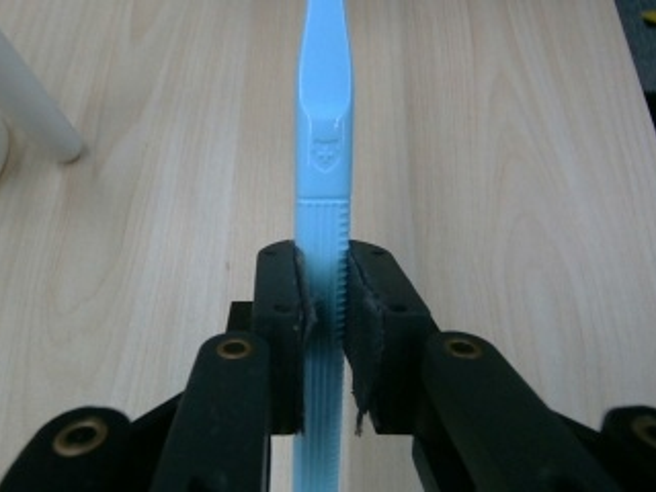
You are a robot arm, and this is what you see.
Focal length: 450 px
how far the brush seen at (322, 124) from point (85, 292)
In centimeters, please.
15.5 cm
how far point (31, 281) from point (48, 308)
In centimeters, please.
1.6 cm
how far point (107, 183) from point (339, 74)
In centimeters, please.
16.7 cm
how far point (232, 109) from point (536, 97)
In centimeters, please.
14.8 cm
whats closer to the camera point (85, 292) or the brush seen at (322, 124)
the brush seen at (322, 124)
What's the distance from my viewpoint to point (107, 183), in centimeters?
20.7 cm
